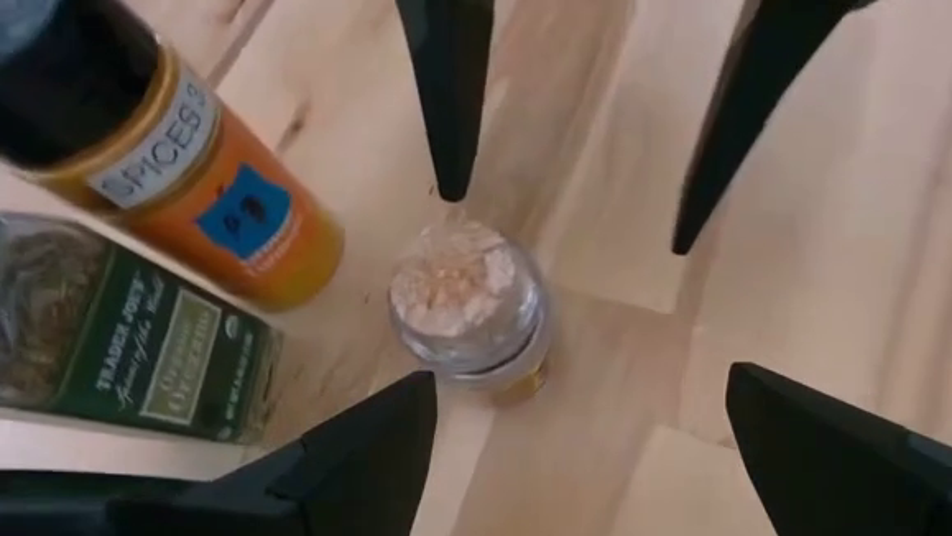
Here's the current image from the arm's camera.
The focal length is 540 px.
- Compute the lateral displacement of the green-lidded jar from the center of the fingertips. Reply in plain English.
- It comes to 11.0 cm to the left.
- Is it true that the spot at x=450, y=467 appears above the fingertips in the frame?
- No.
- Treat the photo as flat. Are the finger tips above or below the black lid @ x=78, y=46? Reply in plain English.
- The finger tips appear below the black lid @ x=78, y=46 in the photo.
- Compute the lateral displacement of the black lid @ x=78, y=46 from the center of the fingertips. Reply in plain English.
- It comes to 10.1 cm to the left.
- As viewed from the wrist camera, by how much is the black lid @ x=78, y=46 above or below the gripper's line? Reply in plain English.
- About 6.7 cm up.
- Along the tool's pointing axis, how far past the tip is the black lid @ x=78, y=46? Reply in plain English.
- 2.0 cm from the fingertips.
